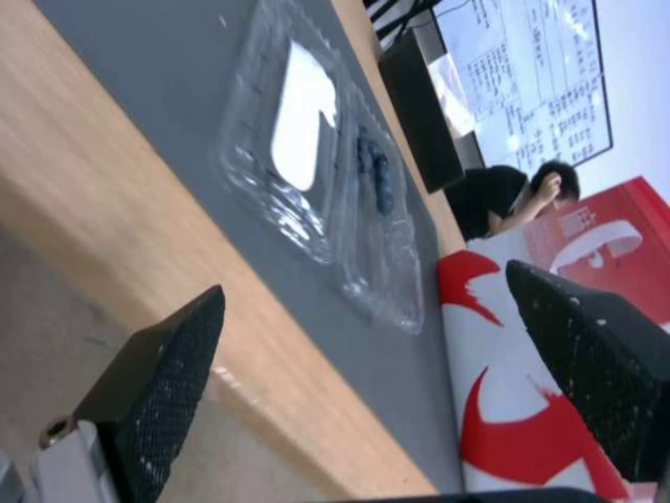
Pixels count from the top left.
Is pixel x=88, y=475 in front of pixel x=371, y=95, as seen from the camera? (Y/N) Y
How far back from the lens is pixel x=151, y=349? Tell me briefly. The camera is separated from pixel x=151, y=349 by 8.5 cm.
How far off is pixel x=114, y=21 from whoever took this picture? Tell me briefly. The camera is separated from pixel x=114, y=21 by 16.6 cm.
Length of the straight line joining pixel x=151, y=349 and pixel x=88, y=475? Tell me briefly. The actual distance between pixel x=151, y=349 and pixel x=88, y=475 is close to 2.7 cm.
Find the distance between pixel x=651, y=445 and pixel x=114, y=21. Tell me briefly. The distance of pixel x=651, y=445 from pixel x=114, y=21 is about 23.1 cm.
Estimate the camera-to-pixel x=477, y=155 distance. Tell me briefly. In this image, the depth of pixel x=477, y=155 is roughly 284.8 cm.
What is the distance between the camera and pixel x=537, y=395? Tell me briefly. The distance between the lens and pixel x=537, y=395 is 39.3 cm.
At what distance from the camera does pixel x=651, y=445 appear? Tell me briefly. Pixel x=651, y=445 appears at a camera distance of 6.9 cm.
